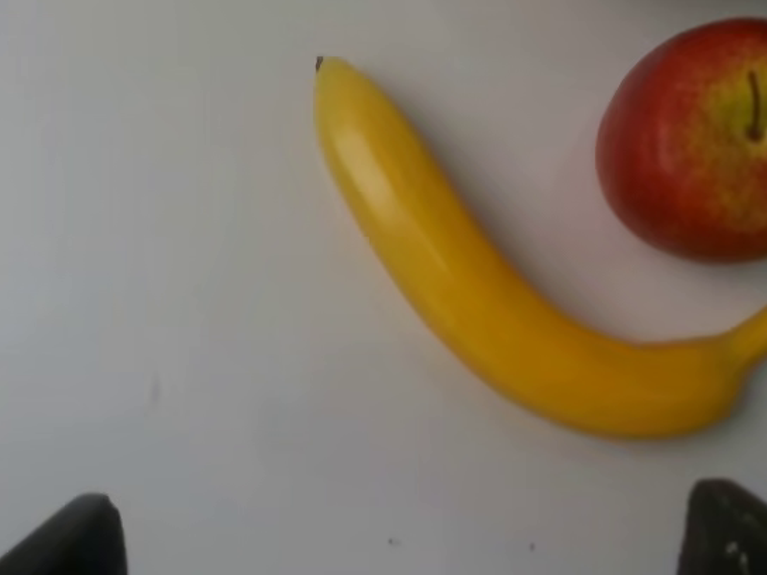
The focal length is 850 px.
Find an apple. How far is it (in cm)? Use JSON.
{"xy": [709, 155], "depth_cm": 25.9}
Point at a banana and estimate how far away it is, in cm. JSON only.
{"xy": [602, 385], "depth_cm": 28.2}
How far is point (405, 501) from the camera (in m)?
0.315
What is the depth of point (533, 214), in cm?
32.2
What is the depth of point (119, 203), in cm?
31.1
